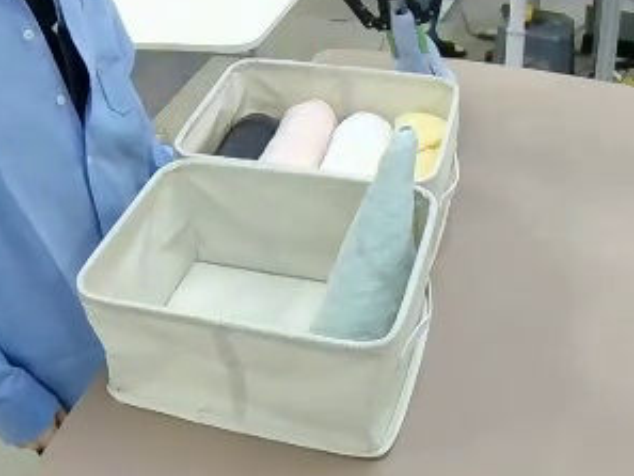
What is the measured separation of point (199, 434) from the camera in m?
0.678

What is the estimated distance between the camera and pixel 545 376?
0.721m

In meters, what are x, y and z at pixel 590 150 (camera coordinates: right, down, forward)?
(0.383, -0.127, 1.037)

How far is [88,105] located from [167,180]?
4.53 inches

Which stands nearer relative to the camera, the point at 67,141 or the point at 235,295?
the point at 67,141

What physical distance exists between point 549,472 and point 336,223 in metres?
0.319

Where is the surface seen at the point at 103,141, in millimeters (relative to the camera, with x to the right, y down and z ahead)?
(-204, -95, 724)

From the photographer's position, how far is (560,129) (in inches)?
42.42

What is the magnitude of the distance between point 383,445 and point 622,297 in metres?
0.340

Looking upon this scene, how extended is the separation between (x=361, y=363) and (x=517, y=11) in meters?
2.301

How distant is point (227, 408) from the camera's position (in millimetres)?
663

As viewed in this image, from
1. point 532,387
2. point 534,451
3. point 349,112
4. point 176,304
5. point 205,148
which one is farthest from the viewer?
point 349,112

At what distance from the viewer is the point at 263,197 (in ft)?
2.578

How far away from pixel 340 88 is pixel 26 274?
44.9 cm

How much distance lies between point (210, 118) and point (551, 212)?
1.398 feet

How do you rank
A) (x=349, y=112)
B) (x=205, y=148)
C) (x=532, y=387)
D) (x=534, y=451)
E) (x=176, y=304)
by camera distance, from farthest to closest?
(x=349, y=112) → (x=205, y=148) → (x=176, y=304) → (x=532, y=387) → (x=534, y=451)

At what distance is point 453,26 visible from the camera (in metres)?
3.673

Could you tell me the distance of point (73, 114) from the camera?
2.277ft

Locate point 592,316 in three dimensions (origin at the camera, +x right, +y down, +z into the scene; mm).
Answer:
(294, 78, 785)

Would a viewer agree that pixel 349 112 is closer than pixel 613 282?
No

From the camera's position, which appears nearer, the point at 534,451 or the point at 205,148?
the point at 534,451

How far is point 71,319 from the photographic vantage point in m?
0.747

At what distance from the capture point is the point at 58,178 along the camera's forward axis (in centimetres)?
68.7
